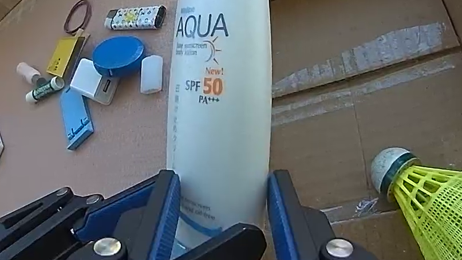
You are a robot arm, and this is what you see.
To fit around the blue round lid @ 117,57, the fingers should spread 49 mm.
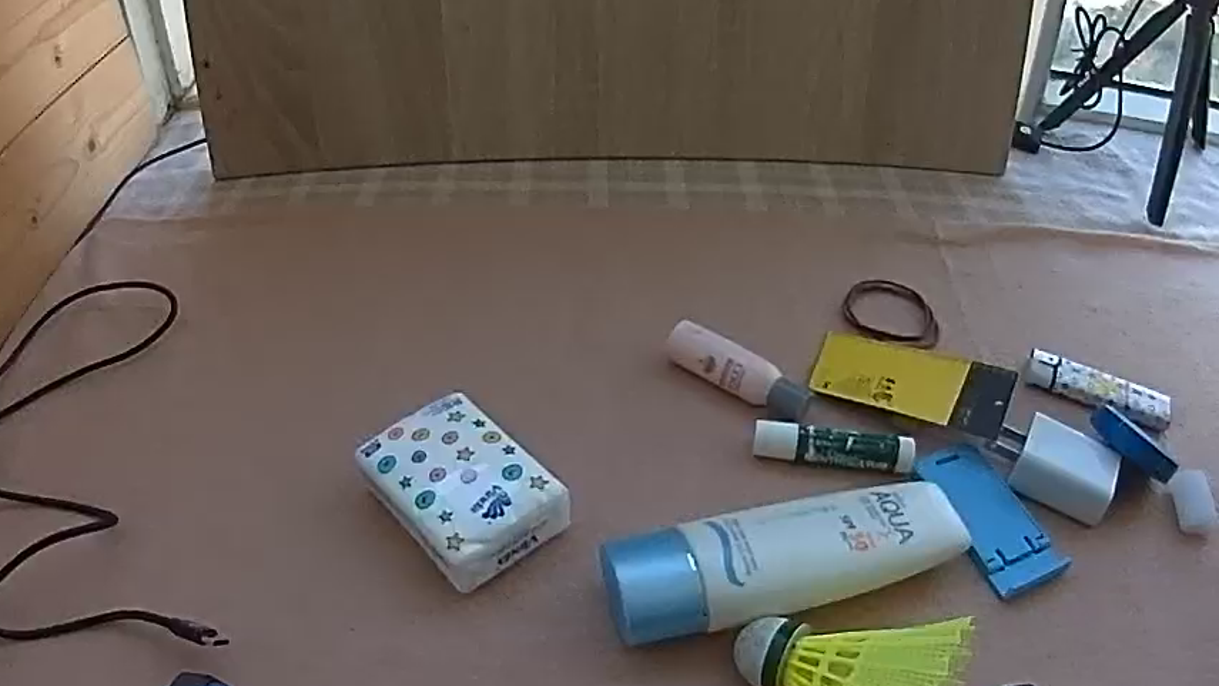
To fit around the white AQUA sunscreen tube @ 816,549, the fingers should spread 41 mm.
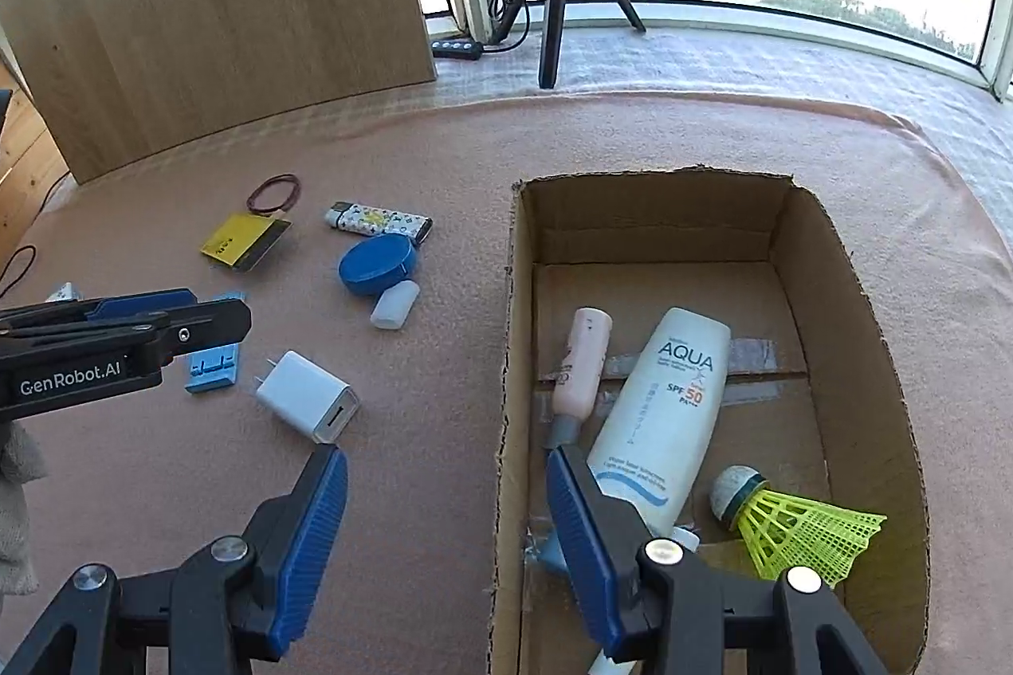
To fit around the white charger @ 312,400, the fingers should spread 34 mm.
